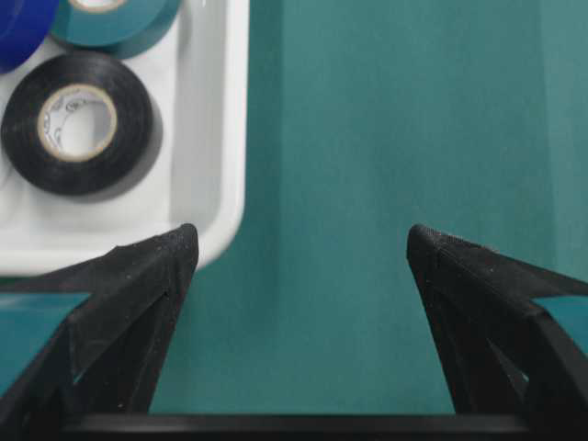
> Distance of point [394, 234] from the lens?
About 281 mm.
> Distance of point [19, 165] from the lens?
About 272 mm.
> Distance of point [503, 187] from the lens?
About 284 mm.
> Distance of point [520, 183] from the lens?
About 284 mm.
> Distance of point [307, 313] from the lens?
About 274 mm.
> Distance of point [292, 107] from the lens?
About 295 mm.
